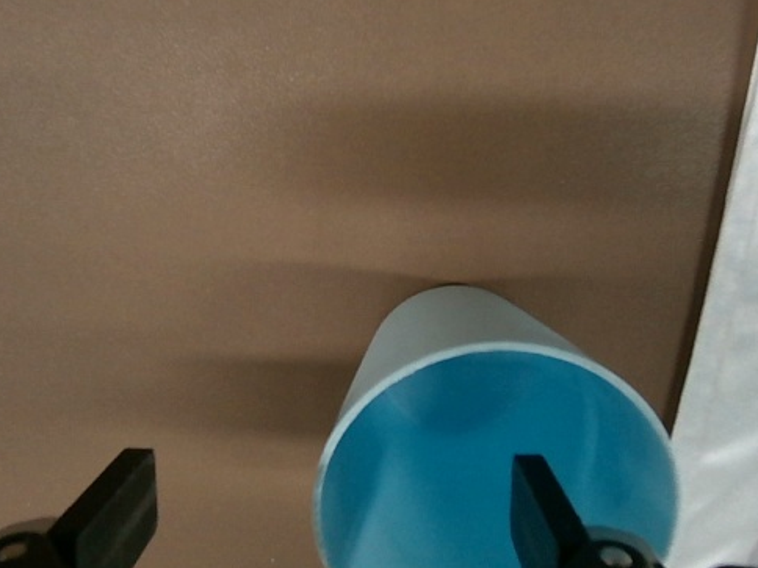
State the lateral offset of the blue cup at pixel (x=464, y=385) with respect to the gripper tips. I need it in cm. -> Maybe 4.1 cm right.
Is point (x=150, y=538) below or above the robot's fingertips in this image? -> In the image, point (x=150, y=538) is below the robot's fingertips.
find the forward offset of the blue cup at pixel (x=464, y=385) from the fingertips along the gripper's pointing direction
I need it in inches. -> Estimated 1.7 in.
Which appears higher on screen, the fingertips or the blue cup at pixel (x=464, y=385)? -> In the photo, the blue cup at pixel (x=464, y=385) appears higher than the fingertips.
